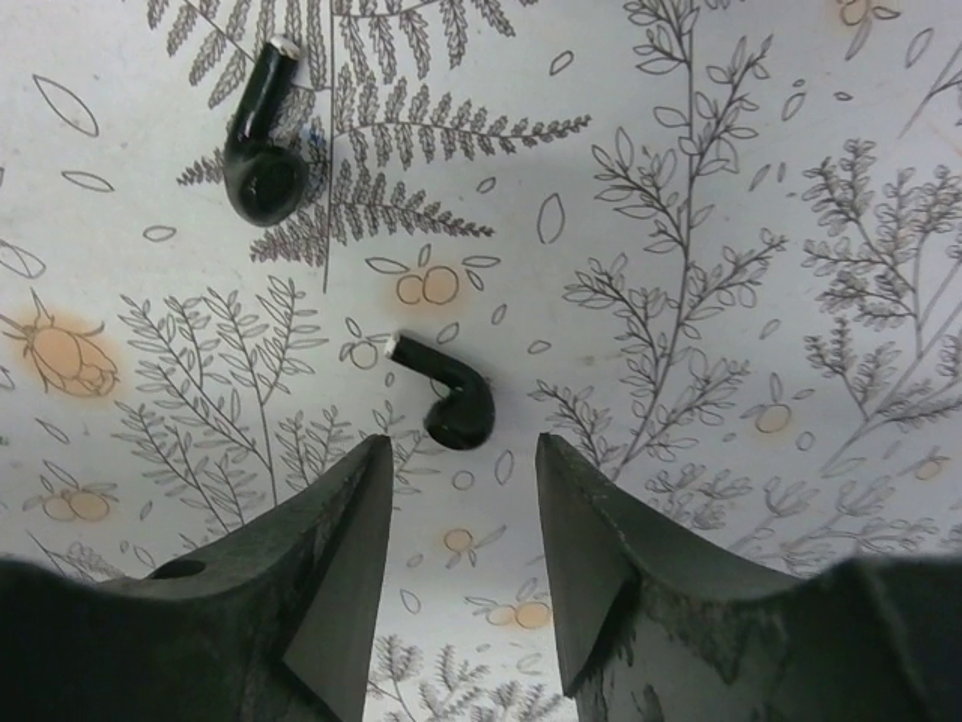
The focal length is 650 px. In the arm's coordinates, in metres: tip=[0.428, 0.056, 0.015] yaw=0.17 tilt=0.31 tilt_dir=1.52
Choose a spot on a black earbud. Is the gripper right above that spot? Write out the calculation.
Black earbud: at (266, 172)
Where the gripper would land: (462, 442)
Offset right in the image ≈ -0.032 m
Offset up in the image ≈ 0.065 m
Image right, in the arm's axes = (cos(yaw), sin(yaw)) = (cos(0.17), sin(0.17)) = (0.986, 0.169)
Image up, in the arm's axes = (-sin(yaw), cos(yaw)) = (-0.169, 0.986)
Move = offset right × image right + offset up × image up = -0.032 × (0.986, 0.169) + 0.065 × (-0.169, 0.986) = (-0.043, 0.059) m
New position = tip + move = (0.428, 0.056) + (-0.043, 0.059) = (0.385, 0.115) m
Distance to move = √((-0.043)² + 0.059²) = 0.073 m
Lined up (within 0.02 m)? 0.073 ≥ 0.02, so no
